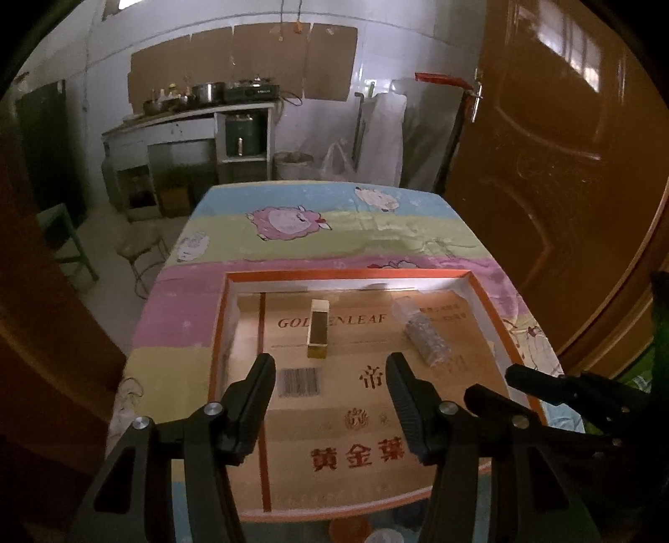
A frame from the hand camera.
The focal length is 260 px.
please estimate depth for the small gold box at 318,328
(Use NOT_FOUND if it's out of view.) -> Approximately 23.2 centimeters
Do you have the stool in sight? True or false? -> True
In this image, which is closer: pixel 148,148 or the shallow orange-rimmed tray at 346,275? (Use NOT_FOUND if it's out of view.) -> The shallow orange-rimmed tray at 346,275
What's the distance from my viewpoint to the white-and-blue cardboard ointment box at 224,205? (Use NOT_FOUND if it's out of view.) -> NOT_FOUND
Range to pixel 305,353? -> Approximately 23.2 centimeters
